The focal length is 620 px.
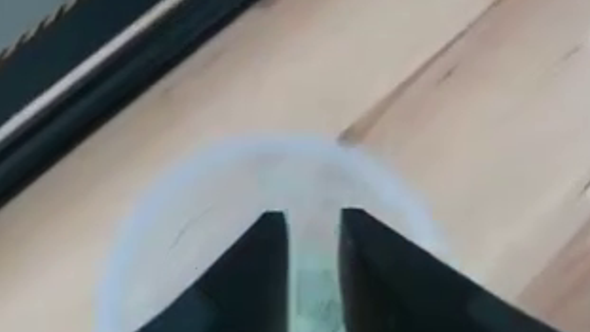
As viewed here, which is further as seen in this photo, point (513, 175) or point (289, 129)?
point (289, 129)

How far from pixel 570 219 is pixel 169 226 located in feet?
0.58

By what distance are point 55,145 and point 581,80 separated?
26.0 cm

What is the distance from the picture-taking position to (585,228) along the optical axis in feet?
0.85

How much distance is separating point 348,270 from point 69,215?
0.783 ft

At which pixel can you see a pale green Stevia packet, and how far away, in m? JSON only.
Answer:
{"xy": [308, 325], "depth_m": 0.258}

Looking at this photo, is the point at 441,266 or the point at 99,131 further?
the point at 99,131

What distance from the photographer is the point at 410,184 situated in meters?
0.28

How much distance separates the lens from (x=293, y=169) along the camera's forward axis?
0.29 meters

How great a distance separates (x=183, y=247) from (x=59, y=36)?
1.28 m

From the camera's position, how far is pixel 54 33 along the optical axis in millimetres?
1417

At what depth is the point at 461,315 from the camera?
0.07 meters

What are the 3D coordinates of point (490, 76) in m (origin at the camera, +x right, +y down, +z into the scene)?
(0.093, -0.043, 0.296)

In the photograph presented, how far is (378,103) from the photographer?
11.83 inches

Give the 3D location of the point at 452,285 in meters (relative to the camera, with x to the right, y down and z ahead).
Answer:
(0.019, 0.015, 0.077)

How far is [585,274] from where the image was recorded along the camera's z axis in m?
0.25

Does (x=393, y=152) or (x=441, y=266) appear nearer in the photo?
(x=441, y=266)

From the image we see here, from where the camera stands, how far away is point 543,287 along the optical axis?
9.87 inches
